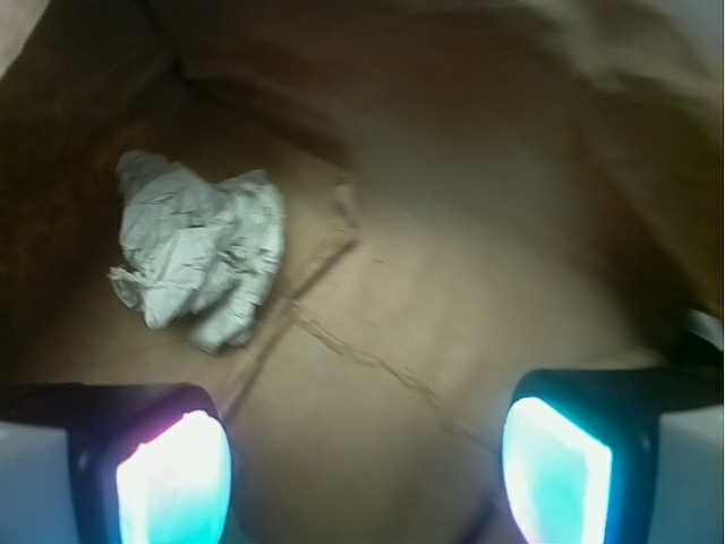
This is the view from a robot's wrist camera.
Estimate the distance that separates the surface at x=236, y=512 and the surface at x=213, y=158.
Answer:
0.140 meters
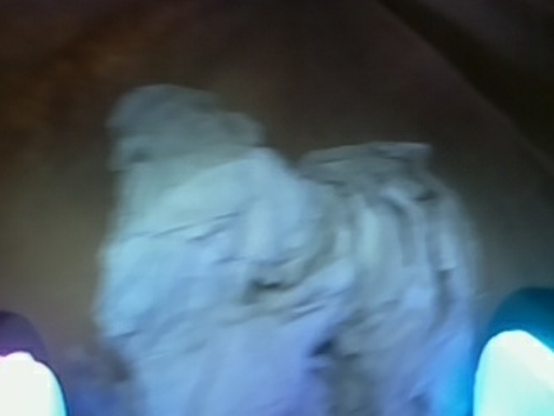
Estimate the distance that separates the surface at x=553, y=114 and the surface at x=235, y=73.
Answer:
0.058 meters
